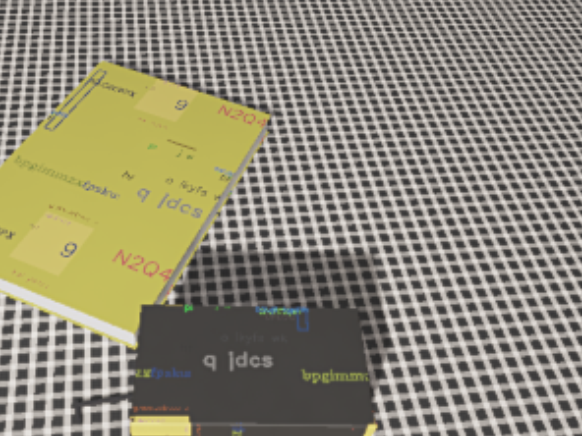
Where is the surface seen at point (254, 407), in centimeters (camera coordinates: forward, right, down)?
(34.7, -1.8, 9.5)

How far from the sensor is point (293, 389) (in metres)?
0.36

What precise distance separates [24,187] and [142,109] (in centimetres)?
12.3

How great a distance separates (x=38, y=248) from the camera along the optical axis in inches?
18.24

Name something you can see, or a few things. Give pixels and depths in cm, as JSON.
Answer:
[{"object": "book", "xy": [103, 201], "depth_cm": 49.8}]

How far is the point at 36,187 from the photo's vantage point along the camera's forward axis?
1.639ft

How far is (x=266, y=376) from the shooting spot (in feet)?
1.18

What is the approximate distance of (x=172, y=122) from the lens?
563 mm

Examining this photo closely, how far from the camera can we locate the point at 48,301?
1.462 ft

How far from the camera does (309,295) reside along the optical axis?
489 mm

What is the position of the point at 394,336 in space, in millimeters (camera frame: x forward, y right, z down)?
(475, 69, 80)

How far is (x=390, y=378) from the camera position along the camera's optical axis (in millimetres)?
453
